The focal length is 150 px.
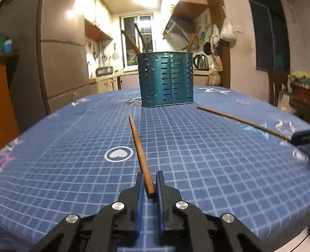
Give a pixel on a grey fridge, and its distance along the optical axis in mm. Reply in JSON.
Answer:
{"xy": [62, 61], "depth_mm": 749}

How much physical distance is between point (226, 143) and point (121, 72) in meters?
3.12

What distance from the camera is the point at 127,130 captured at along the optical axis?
0.832 ft

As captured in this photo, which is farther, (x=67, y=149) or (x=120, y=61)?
(x=120, y=61)

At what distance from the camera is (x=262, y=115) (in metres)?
0.29

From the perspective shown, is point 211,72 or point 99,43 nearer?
point 211,72

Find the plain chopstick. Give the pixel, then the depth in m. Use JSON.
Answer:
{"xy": [138, 144], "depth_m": 0.193}

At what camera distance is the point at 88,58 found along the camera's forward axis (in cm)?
249.2

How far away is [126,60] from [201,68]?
7.333 feet

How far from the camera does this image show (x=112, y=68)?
294.5 centimetres

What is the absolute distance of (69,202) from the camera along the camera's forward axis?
0.10 m

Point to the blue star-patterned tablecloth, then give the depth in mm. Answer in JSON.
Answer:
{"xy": [198, 165], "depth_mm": 148}

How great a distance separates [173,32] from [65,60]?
6.933ft

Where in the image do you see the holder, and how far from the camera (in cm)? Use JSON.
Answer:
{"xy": [166, 79], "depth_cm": 36.3}

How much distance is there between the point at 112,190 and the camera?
121 millimetres

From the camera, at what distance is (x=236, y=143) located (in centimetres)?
18.6

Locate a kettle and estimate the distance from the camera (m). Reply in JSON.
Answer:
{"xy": [202, 62], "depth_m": 1.628}

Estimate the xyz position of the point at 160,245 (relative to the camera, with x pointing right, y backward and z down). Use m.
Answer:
(0.004, -0.071, 0.073)

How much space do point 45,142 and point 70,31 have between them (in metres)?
0.99

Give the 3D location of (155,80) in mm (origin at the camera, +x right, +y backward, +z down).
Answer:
(3, -359, -112)

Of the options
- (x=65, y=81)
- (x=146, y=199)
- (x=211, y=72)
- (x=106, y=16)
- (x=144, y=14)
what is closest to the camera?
(x=146, y=199)

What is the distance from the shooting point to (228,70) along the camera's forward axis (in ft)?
4.19
